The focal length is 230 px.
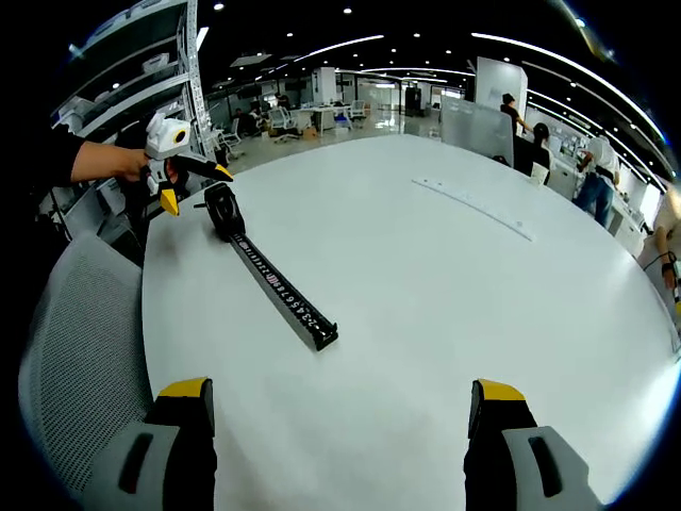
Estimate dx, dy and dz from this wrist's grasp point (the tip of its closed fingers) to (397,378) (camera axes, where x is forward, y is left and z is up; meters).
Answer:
(0.040, -0.040, -0.025)

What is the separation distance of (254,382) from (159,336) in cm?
15.0

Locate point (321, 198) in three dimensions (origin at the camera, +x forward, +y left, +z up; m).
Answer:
(0.385, 0.037, 0.130)

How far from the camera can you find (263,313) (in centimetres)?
21.9

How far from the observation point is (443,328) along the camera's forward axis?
19.3cm

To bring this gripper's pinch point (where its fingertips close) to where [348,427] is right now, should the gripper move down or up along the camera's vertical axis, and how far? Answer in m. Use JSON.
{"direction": "down", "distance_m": 0.055}

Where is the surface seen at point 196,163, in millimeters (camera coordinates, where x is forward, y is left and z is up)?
(307, 263, 194)

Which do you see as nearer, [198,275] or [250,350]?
[250,350]

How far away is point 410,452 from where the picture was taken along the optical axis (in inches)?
4.74

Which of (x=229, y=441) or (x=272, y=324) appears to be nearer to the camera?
(x=229, y=441)

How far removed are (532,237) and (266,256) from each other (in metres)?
0.423

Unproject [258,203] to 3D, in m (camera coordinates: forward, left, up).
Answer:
(0.397, 0.163, 0.130)

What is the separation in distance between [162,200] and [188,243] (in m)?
0.104

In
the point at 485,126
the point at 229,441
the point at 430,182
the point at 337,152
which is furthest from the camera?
the point at 485,126

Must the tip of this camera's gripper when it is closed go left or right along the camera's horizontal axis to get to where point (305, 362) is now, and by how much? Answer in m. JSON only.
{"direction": "left", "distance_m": 0.036}

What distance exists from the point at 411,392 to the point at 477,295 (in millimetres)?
130

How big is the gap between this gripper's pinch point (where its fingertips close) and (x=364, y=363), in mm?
56

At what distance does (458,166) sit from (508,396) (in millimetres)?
598

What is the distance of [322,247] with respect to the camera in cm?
28.7

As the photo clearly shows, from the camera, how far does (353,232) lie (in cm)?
30.5

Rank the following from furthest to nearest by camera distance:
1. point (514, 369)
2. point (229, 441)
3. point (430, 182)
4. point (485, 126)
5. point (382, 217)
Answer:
1. point (485, 126)
2. point (430, 182)
3. point (382, 217)
4. point (514, 369)
5. point (229, 441)

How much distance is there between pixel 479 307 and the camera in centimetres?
20.5

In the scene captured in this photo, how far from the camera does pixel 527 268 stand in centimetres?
23.3

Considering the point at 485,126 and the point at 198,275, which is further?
the point at 485,126

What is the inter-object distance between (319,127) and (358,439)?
4843mm

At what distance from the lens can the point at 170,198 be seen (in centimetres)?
24.3

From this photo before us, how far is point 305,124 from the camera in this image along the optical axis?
3.905 m
